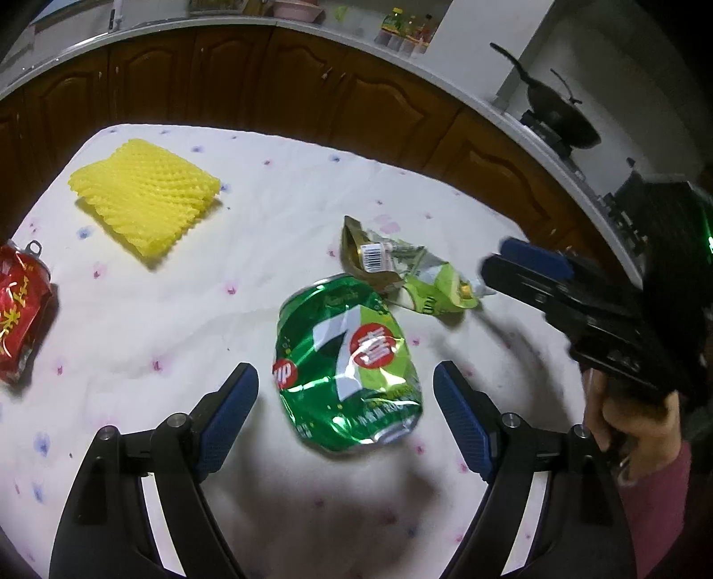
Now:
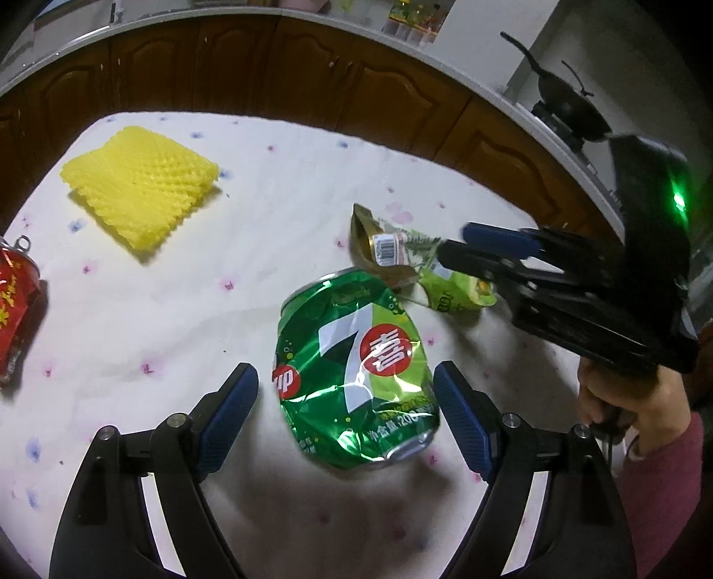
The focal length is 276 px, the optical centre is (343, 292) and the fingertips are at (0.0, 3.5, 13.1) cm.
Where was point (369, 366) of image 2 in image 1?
[358, 360]
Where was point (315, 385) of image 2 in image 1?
[310, 377]
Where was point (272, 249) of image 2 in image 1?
[270, 257]
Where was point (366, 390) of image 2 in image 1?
[356, 381]
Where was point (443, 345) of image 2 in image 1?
[428, 344]
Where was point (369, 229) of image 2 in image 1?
[357, 239]
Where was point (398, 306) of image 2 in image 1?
[383, 307]
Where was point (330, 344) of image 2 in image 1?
[323, 340]
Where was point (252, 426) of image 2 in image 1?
[251, 418]
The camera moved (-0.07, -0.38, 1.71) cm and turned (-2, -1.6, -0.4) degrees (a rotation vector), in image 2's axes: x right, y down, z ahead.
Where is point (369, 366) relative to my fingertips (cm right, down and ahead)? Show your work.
Same point in image 1: (358, 360)
Lens distortion: small
With the camera's turn undone = (358, 360) rotated by (2, 1.6, 0.4) degrees = (365, 350)
Shift in y = 350 - 366 = -16 px
Pixels from centre = 350 - 292 = 58 px
Depth = (focal length * move down - pixels from centre * move ahead) / shift = (276 * (-0.38) - 58 * 1.71) / (-16) = (-104.88 - 99.18) / (-16) = -204.06 / (-16) = 12.8 cm
Right of the camera ≈ 1.3 cm
Down from the camera ≈ 3.6 cm
From the fingertips = (right, down, depth) - fingertips = (1.3, 3.6, 12.8) - (0.0, 3.5, 13.1) = (1.3, 0.1, -0.3) cm
If I closed now, would that point be between the fingertips? yes
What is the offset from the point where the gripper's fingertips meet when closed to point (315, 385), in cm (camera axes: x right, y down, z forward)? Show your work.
Same point in image 1: (310, 377)
Lens distortion: small
With the camera's turn undone = (310, 377) rotated by (2, 1.6, 0.4) degrees = (318, 366)
Shift in y = 366 - 385 = -19 px
Pixels from centre = 366 - 292 = 74 px
Depth = (focal length * move down - pixels from centre * move ahead) / shift = (276 * (-0.38) - 74 * 1.71) / (-19) = (-104.88 - 126.54) / (-19) = -231.42 / (-19) = 12.2 cm
Right of the camera ≈ -1.3 cm
Down from the camera ≈ 4.3 cm
From the fingertips = (right, down, depth) - fingertips = (-1.3, 4.3, 12.2) - (0.0, 3.5, 13.1) = (-1.3, 0.8, -0.9) cm
If I closed now, would that point be between the fingertips? yes
